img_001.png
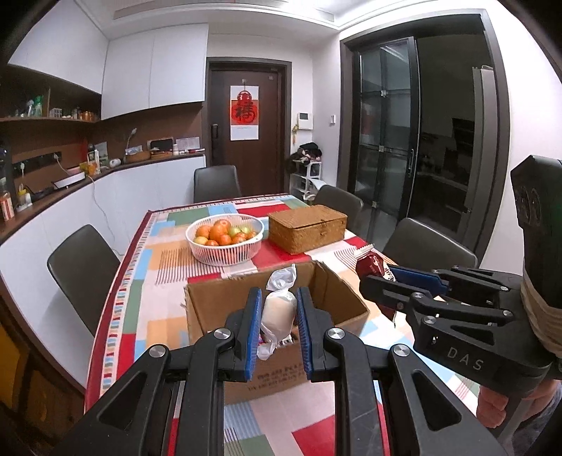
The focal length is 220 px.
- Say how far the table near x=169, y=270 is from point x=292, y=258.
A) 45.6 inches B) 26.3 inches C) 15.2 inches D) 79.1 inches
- C
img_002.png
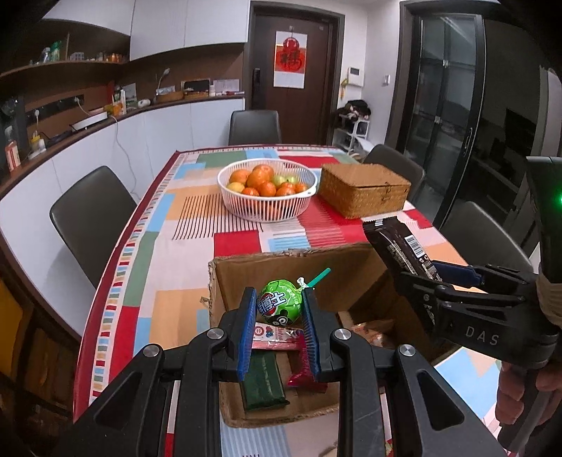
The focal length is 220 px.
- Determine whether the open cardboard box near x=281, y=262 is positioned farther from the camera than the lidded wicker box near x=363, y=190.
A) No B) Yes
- A
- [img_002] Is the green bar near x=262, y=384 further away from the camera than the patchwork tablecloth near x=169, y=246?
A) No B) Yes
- A
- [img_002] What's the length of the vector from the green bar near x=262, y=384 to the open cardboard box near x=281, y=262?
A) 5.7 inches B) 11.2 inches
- A
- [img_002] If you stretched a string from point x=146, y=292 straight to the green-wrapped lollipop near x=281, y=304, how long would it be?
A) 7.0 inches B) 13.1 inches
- B
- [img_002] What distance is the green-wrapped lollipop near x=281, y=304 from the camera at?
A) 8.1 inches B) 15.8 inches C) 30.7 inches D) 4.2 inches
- D
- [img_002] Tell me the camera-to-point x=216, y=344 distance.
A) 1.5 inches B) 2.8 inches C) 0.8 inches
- B
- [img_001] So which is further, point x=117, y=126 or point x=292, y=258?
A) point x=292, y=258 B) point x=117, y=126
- B
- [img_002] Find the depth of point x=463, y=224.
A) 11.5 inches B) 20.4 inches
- B
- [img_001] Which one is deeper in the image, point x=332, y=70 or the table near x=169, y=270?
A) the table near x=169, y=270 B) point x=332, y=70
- B
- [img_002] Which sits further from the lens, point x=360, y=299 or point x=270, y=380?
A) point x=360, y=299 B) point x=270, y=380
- A
